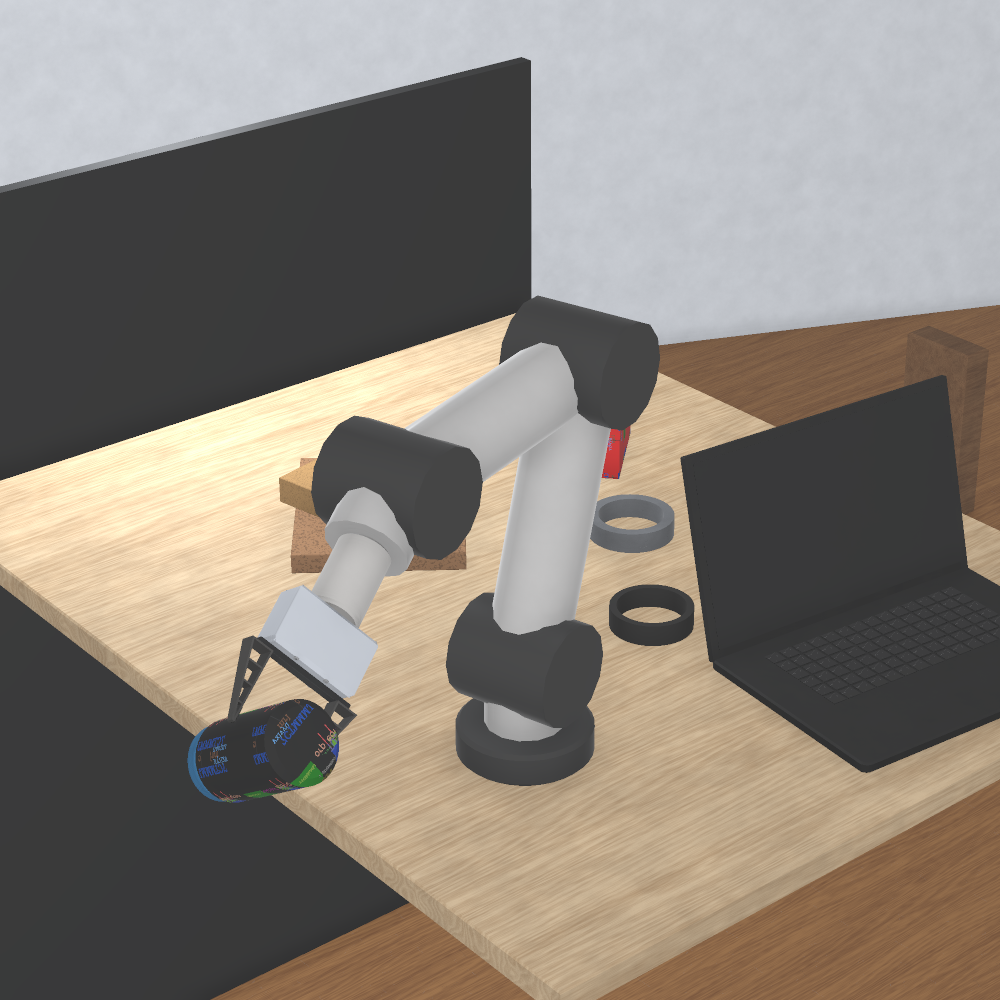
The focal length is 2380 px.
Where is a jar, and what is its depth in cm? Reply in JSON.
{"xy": [264, 752], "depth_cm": 191.6}
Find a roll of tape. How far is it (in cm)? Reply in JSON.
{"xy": [634, 536], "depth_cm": 270.4}
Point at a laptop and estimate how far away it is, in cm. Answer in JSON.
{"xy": [848, 576], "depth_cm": 256.3}
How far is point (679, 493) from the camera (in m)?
2.845
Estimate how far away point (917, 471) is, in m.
2.596
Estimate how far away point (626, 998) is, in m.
3.433
